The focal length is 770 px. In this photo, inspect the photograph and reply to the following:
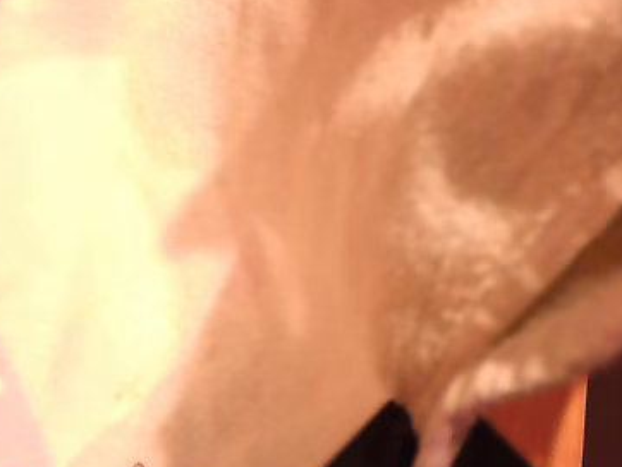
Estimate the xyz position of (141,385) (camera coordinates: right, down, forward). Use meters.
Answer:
(-0.055, 0.051, 0.266)

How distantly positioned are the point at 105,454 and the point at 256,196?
9.6 centimetres

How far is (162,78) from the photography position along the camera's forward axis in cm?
28.4

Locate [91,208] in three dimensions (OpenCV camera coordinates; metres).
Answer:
(-0.073, -0.008, 0.276)

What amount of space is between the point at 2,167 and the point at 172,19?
0.08 m

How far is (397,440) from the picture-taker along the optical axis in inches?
4.28

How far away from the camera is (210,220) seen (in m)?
0.28

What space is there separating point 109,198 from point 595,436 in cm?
23.0

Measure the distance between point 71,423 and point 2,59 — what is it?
124 millimetres

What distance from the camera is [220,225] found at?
0.28 metres

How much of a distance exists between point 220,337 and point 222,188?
0.05 metres

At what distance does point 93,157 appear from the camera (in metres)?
0.28

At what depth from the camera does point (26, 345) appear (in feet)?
0.85

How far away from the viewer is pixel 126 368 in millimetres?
266

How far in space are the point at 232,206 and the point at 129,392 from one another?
0.231ft

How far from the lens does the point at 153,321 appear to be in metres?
0.27

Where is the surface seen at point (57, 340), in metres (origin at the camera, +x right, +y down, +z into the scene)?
(-0.081, 0.035, 0.264)

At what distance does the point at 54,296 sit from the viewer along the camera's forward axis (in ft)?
0.87
